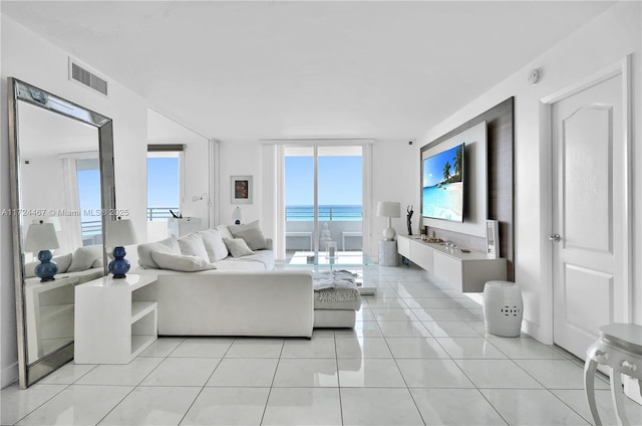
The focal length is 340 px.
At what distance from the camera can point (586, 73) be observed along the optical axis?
2.36m

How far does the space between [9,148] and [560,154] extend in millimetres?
3985

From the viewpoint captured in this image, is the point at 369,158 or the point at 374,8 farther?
the point at 369,158

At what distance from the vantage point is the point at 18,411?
1907 mm

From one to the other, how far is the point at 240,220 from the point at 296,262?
7.43 feet

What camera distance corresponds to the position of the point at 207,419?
5.97ft

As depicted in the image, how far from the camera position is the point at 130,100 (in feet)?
11.7

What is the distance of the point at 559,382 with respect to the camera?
2188 mm

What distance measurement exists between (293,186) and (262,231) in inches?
48.4

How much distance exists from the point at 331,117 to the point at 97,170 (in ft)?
9.70

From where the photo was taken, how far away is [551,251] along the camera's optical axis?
2.80 m

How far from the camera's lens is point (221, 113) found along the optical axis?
4.51 meters

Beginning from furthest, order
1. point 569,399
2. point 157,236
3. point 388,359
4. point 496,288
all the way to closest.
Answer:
point 157,236 → point 496,288 → point 388,359 → point 569,399

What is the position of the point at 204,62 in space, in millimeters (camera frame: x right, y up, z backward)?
(-1005, 1289, -2881)

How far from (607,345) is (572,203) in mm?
1460

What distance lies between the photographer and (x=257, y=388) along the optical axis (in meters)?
2.13

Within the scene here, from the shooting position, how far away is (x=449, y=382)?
86.4 inches

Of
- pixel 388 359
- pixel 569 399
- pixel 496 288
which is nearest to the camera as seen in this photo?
pixel 569 399

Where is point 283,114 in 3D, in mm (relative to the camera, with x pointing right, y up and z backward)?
(-515, 1352, -4586)

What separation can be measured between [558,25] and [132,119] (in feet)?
12.8

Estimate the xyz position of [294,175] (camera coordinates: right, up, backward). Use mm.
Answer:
(-538, 761, -6777)

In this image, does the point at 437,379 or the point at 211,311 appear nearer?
the point at 437,379

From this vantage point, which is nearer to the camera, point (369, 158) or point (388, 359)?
point (388, 359)
